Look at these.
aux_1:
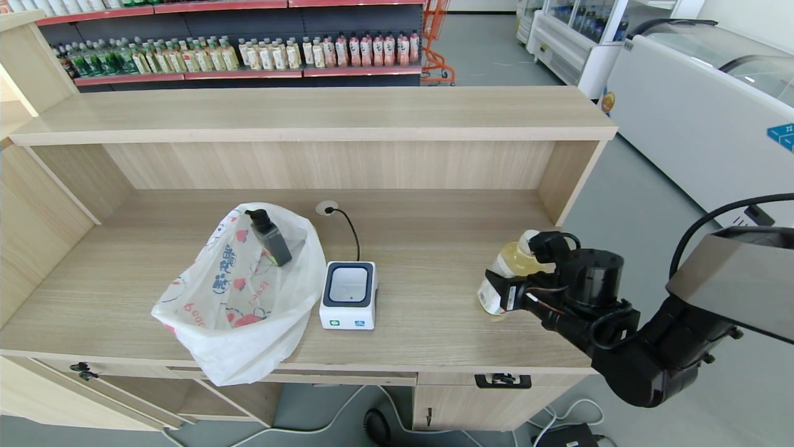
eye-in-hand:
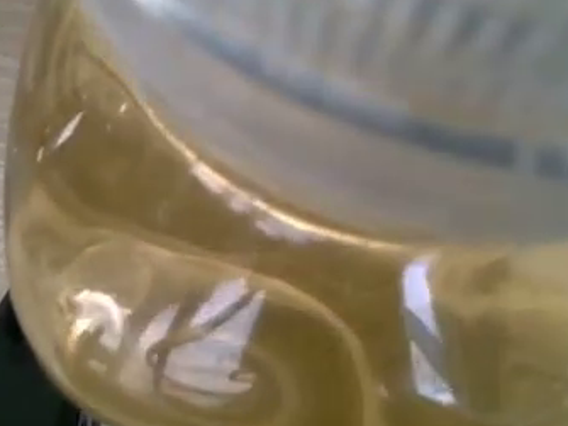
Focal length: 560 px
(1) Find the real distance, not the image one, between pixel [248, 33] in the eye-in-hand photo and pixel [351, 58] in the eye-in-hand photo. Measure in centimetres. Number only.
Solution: 4.0
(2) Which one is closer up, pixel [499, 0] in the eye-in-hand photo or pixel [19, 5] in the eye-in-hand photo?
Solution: pixel [499, 0] in the eye-in-hand photo
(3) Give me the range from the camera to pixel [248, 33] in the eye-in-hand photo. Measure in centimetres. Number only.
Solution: 21.2
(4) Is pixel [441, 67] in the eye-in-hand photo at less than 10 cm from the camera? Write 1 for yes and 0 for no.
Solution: 0
